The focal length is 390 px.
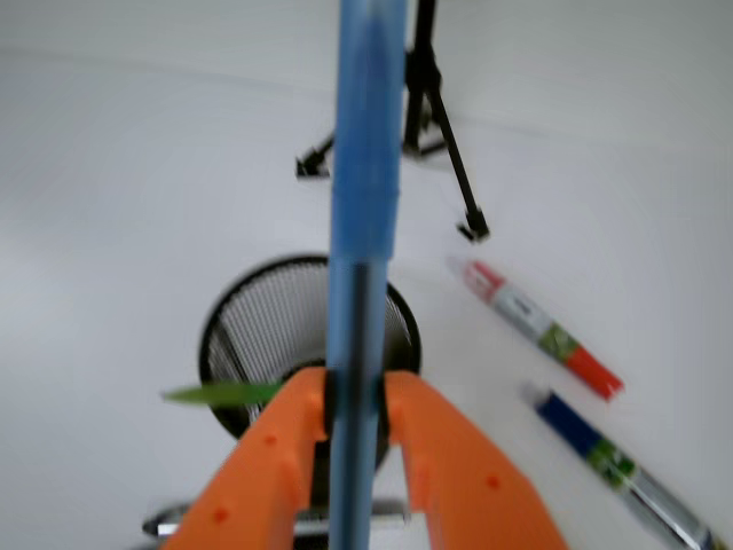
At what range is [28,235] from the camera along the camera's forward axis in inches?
12.25

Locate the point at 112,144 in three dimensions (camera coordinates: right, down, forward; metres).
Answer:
(-0.256, -0.132, 0.376)

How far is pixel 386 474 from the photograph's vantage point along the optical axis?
8.96 inches

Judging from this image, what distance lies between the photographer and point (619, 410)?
0.857 ft

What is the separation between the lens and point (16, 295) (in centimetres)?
28.1

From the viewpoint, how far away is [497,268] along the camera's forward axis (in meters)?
0.325

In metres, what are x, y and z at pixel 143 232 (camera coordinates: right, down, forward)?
(-0.193, -0.041, 0.322)

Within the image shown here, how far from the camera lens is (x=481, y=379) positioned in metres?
0.267

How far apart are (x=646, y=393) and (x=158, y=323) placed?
0.342 meters

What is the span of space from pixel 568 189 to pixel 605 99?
0.351 feet

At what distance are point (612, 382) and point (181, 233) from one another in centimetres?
33.9

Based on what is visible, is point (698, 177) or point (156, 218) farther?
point (698, 177)

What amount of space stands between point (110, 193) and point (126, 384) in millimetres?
186

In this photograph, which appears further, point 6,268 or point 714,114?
point 714,114

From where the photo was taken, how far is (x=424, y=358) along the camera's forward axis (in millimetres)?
274

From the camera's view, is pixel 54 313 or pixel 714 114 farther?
pixel 714 114

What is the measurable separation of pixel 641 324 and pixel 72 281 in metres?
0.431

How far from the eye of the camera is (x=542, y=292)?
0.314 m

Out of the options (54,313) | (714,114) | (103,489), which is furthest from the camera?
(714,114)

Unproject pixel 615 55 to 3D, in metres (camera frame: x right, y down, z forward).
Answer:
(0.224, -0.214, 0.369)

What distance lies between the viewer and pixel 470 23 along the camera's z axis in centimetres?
36.8

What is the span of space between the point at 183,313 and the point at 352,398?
0.226 m

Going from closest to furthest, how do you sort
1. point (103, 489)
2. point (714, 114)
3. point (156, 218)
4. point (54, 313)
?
point (103, 489), point (54, 313), point (156, 218), point (714, 114)
